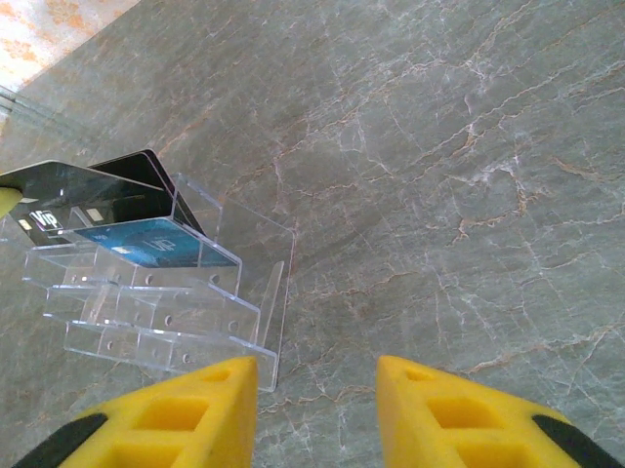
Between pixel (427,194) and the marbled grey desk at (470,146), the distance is 4 centimeters.
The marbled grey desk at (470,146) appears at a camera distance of 21 centimeters.
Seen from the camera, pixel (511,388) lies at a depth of 17 centimeters.
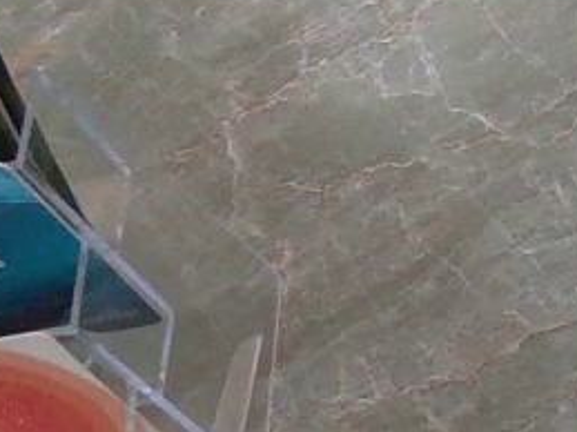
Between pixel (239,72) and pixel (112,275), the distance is 13 centimeters.
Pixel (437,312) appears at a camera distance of 22 centimeters.
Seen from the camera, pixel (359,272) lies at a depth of 24 centimeters.
